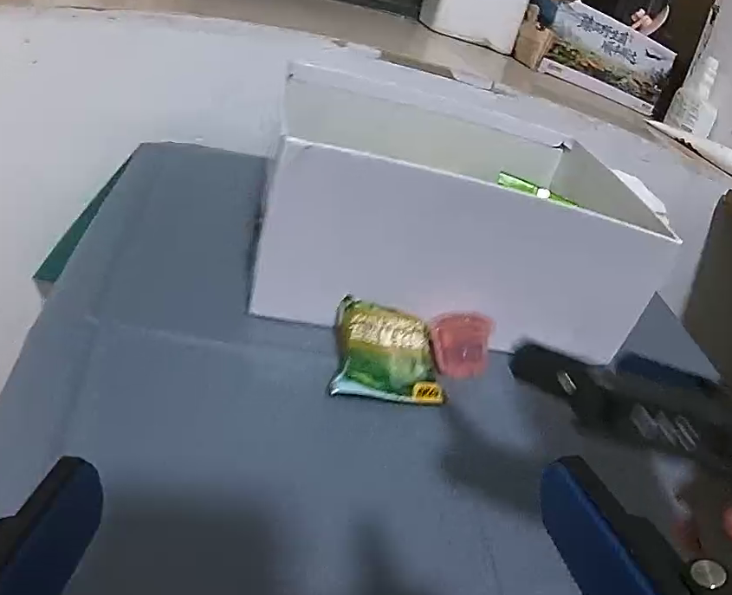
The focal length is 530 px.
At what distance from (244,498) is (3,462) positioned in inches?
4.59

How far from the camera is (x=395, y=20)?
2.962 ft

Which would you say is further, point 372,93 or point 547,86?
point 547,86

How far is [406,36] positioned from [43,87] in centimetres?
50.3

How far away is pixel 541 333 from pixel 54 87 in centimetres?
55.9

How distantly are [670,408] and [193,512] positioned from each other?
0.653 feet

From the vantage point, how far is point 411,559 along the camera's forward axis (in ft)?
0.739

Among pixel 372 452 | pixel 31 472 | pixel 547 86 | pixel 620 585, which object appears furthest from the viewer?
pixel 547 86

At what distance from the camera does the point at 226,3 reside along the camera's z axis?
61.2cm

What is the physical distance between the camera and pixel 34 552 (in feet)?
0.228

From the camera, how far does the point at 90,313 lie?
29.0 cm

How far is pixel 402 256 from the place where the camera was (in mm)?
316

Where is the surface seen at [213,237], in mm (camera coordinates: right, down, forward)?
(-115, -46, 392)

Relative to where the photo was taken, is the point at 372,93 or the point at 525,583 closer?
the point at 525,583

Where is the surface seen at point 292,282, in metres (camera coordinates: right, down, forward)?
(-0.044, -0.009, 0.320)

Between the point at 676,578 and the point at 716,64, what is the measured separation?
107.5 cm

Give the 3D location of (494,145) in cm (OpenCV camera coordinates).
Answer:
(12.6, -14.6, 49.3)

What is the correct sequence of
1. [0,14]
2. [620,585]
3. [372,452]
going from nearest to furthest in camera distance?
[620,585], [372,452], [0,14]

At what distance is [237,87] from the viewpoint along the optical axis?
0.541 m

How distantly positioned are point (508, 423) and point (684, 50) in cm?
105.2

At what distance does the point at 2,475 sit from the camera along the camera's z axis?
191 mm

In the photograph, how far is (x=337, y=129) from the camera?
47.0 centimetres
